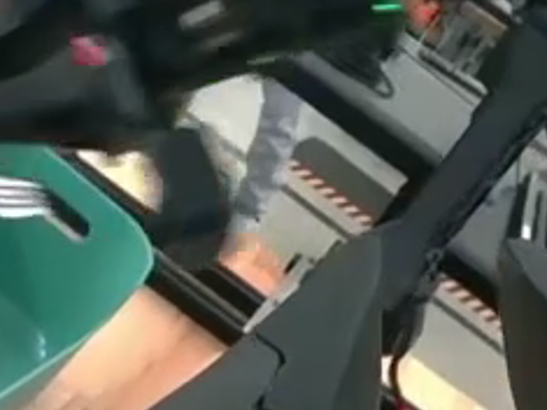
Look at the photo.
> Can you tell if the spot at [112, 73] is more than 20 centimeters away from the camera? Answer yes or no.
Yes
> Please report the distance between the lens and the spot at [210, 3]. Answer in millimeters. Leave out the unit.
257
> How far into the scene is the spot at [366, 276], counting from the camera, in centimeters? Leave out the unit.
9.1
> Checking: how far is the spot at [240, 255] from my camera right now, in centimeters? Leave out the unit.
79.5
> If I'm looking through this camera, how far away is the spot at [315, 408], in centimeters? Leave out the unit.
6.2
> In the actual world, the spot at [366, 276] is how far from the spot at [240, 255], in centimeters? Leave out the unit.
70.7
